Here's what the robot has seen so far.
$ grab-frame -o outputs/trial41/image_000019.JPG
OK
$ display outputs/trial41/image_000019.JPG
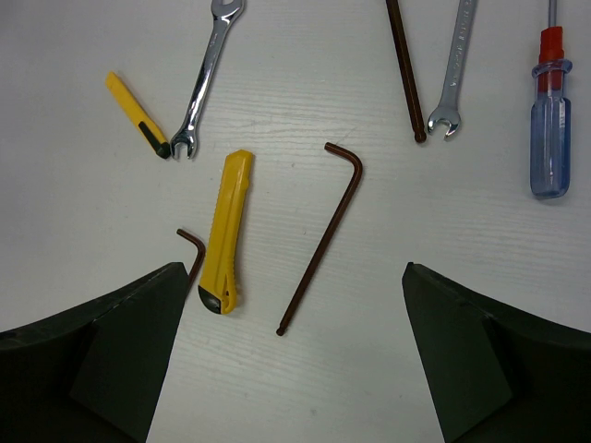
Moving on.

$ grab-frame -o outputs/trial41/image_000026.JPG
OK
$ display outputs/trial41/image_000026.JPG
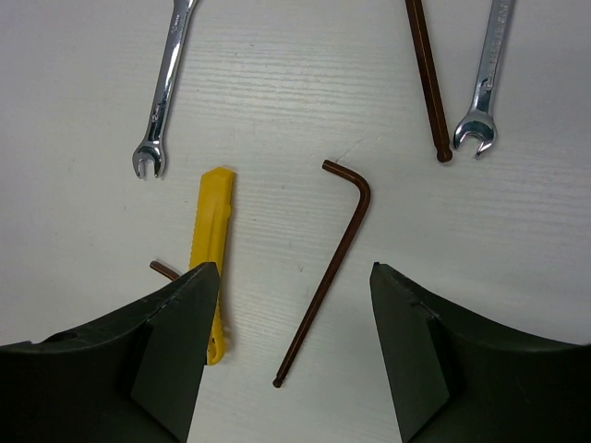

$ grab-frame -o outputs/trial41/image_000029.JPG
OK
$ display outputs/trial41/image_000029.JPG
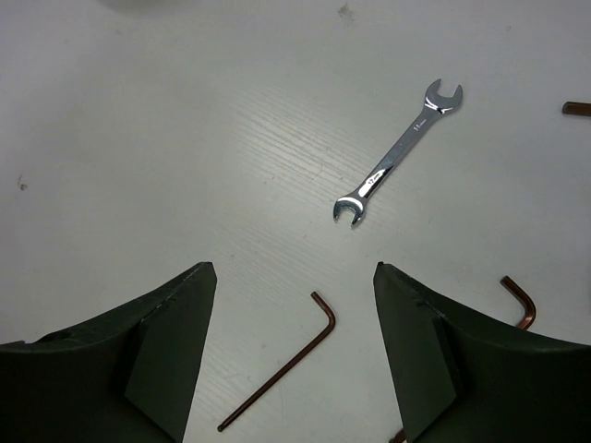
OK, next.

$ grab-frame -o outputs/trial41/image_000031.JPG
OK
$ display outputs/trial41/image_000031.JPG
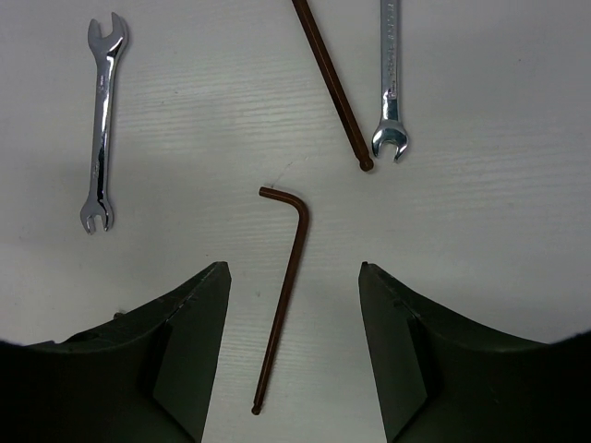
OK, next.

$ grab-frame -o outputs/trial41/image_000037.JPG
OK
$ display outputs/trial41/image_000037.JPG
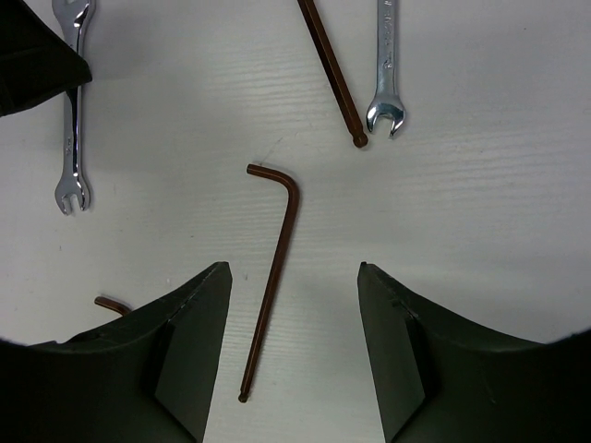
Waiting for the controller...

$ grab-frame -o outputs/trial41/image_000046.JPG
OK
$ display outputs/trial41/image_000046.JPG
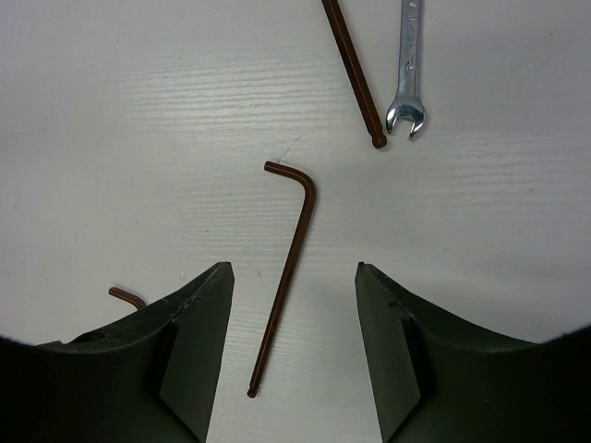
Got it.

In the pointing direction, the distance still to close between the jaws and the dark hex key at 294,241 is 4.6 cm.
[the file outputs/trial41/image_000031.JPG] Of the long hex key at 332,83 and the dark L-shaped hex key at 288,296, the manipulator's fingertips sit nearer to the dark L-shaped hex key.
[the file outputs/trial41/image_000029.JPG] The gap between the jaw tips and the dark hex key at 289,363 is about 15.4 cm.
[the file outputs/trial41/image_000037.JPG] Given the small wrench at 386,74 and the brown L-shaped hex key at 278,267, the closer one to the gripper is the brown L-shaped hex key.
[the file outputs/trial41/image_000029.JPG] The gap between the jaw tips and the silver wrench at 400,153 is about 18.6 cm.
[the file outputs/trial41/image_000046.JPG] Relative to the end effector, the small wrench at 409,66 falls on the right.
